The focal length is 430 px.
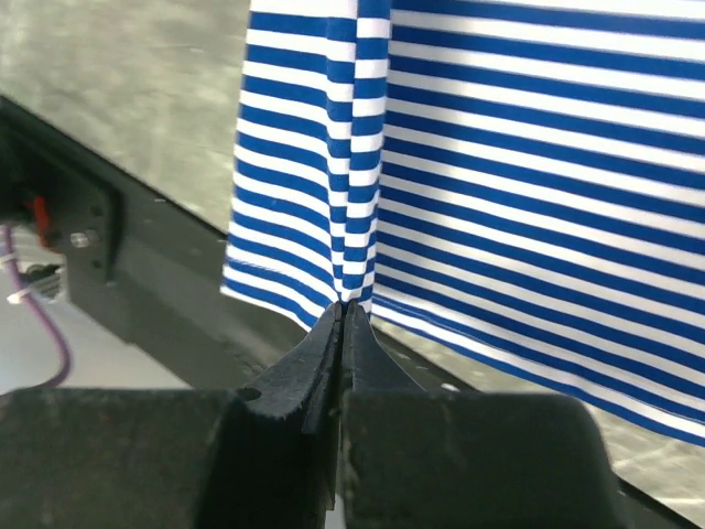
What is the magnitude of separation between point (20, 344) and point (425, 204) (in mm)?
388

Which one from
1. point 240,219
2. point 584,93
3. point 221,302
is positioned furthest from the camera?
point 221,302

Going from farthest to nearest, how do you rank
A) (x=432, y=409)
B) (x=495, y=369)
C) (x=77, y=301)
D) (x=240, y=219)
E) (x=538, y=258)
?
(x=77, y=301) → (x=240, y=219) → (x=495, y=369) → (x=538, y=258) → (x=432, y=409)

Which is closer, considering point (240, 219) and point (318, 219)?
point (318, 219)

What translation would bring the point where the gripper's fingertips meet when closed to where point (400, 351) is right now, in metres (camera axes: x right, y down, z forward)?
(0.024, 0.024, 0.056)

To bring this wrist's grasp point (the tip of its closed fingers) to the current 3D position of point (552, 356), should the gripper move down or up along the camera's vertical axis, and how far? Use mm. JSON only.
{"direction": "down", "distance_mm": 19}

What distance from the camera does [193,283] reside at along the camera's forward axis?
0.25 meters

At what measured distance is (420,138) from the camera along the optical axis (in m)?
0.16

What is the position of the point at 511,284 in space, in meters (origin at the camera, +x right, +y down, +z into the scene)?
(0.058, 0.009, 0.167)

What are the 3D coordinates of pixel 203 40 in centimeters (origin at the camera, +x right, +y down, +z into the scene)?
(-7.1, -9.9, 19.2)

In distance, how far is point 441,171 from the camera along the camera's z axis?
16.3 cm

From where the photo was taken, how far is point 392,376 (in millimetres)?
85

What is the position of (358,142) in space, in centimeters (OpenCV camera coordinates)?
(-0.1, -4.0, 14.3)

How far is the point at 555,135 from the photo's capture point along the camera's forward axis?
0.14m

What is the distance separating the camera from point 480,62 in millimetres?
144

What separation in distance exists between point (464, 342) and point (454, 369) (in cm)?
1.8

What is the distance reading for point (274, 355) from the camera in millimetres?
238

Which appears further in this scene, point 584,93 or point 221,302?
point 221,302

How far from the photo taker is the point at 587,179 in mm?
142

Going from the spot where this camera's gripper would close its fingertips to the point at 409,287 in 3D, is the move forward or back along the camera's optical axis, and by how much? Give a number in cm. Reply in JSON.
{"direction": "forward", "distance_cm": 3.7}

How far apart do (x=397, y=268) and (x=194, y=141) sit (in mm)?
121

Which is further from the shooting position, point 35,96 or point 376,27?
point 35,96

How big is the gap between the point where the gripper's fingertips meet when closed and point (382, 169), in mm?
62

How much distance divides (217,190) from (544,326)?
166mm

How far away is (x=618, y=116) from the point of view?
5.21 inches

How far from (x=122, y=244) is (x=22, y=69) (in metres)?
0.12

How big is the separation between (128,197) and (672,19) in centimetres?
26.2
